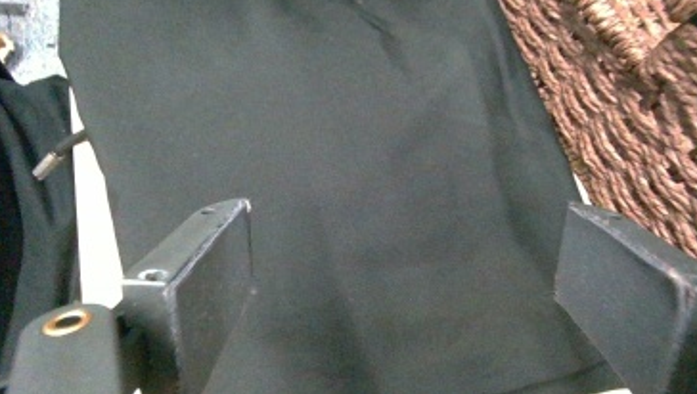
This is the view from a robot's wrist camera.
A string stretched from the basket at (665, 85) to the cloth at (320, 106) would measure 13.5 cm.
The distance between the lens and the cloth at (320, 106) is 18.8 cm.
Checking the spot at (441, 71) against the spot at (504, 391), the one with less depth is the spot at (504, 391).
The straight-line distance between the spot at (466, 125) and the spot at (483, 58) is 4.0 cm.
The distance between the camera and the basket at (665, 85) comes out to 14.8 cm.
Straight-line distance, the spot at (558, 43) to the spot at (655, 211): 9.1 cm.
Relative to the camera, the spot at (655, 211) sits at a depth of 16.8 cm.
